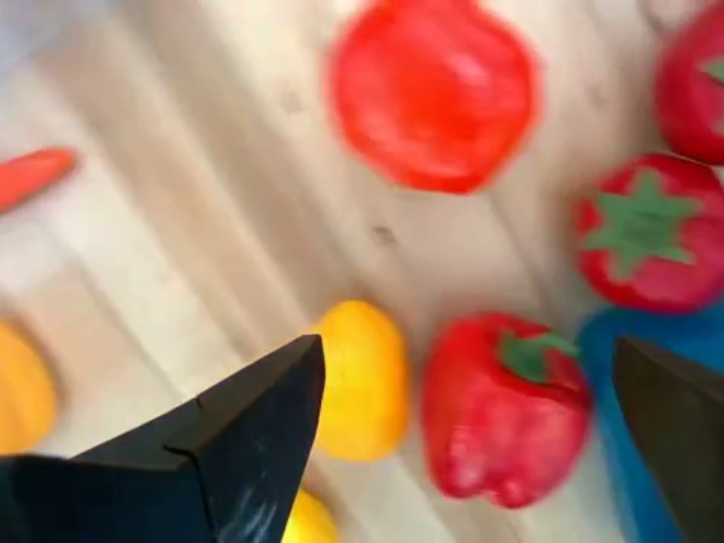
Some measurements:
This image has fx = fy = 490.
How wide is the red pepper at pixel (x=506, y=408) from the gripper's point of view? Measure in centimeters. Probably around 7.2cm.
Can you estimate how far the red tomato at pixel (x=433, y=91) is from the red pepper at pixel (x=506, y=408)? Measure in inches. About 4.9in, straight-line.
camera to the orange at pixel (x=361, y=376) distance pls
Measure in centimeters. 21.5cm.
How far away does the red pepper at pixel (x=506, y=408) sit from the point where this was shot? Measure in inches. About 7.9in from the camera.
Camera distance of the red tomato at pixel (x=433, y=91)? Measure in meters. The depth is 0.172m.
